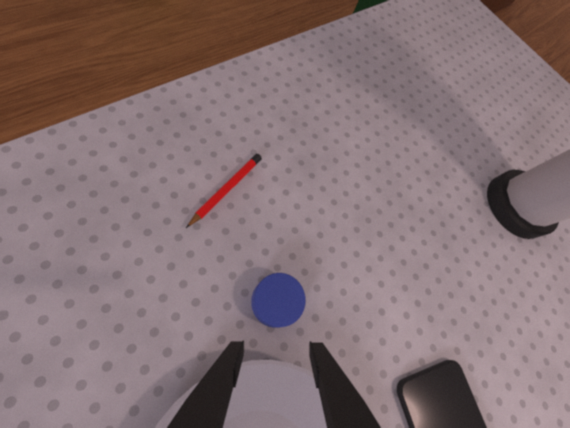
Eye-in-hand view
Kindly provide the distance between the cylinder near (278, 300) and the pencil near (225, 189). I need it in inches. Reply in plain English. Between the cylinder near (278, 300) and the pencil near (225, 189), the distance is 4.6 inches.
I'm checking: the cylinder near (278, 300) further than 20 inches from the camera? no
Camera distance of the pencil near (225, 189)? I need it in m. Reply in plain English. The pencil near (225, 189) sits 0.298 meters from the camera.
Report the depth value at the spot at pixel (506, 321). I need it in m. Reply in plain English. The estimated depth of the spot at pixel (506, 321) from the camera is 0.327 meters.
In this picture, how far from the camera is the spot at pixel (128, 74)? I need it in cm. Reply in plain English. From where the picture was taken, the spot at pixel (128, 74) is about 139.4 centimeters away.
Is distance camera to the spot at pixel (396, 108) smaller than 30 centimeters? no
